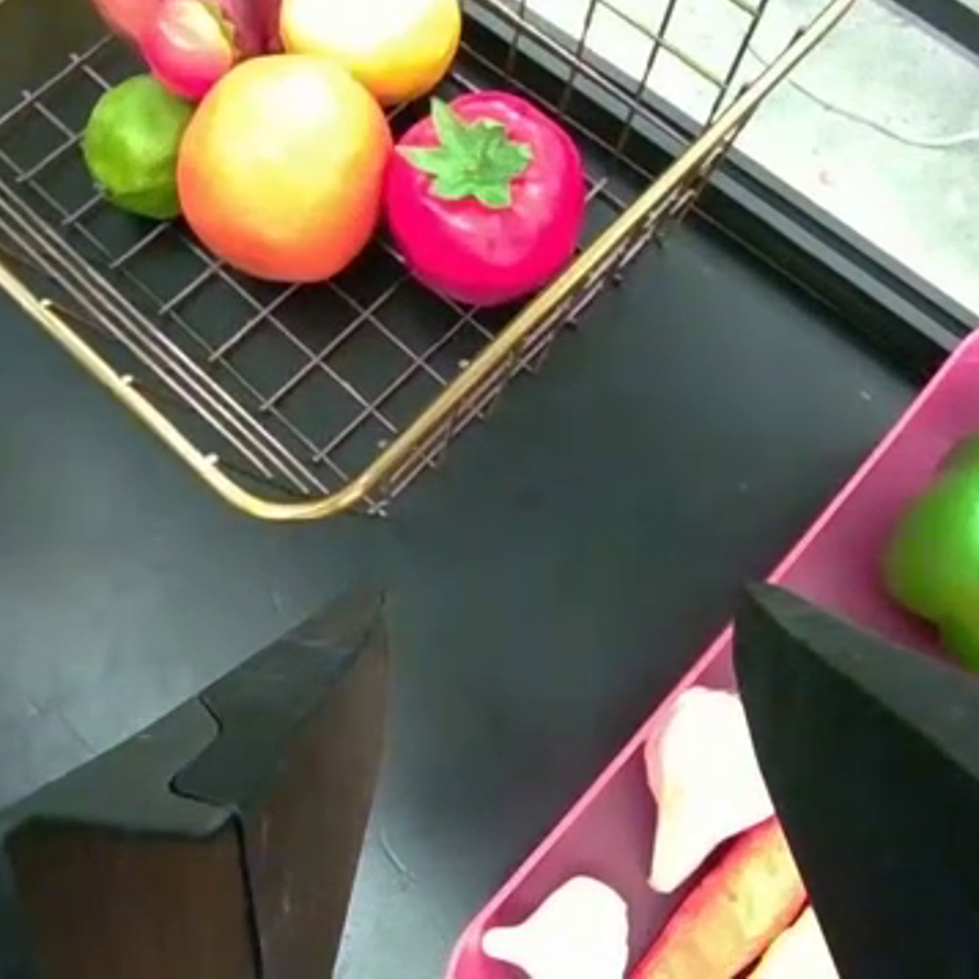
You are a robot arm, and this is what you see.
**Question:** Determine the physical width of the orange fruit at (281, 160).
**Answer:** About 6.5 cm.

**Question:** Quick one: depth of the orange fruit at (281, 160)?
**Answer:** 28.1 cm, roughly.

